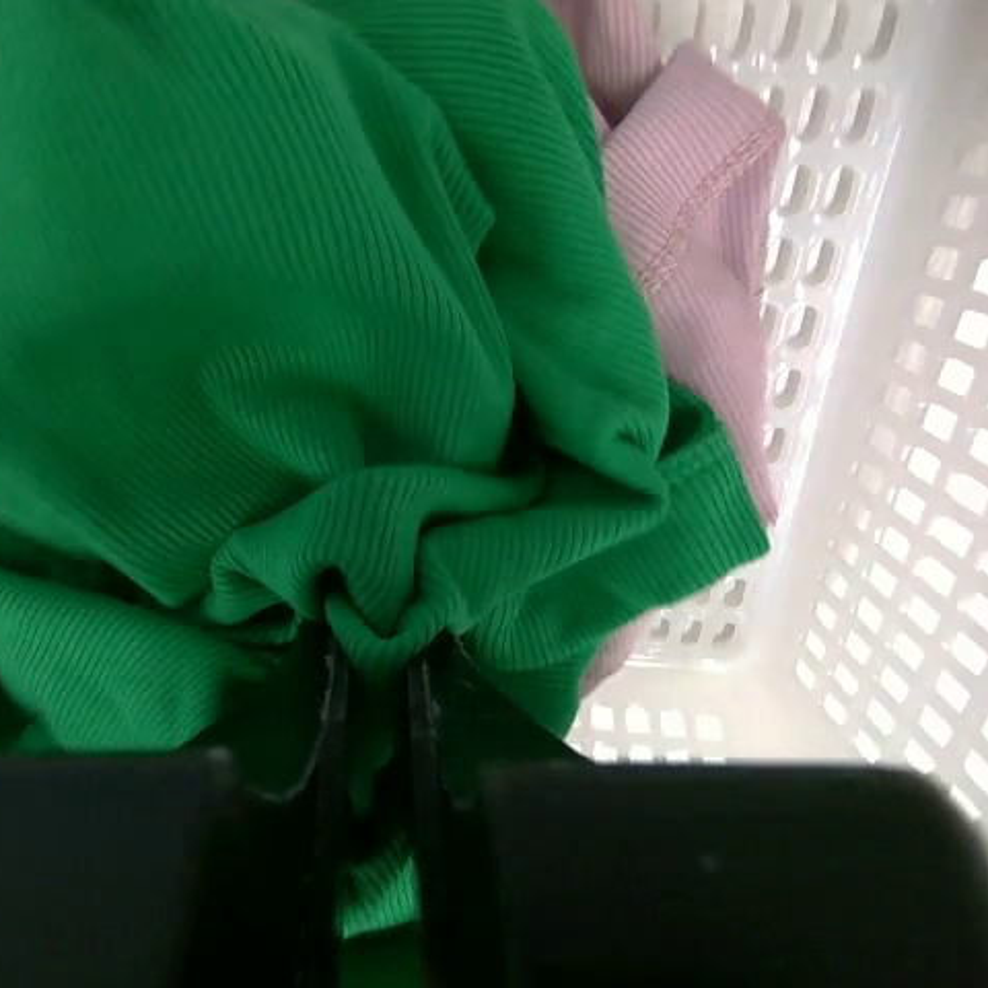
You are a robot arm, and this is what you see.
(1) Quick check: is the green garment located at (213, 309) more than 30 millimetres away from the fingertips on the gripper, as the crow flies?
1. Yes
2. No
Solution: 1.
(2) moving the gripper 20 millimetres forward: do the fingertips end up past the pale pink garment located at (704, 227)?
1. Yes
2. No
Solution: 2.
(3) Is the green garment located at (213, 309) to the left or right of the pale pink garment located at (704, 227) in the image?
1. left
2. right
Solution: 1.
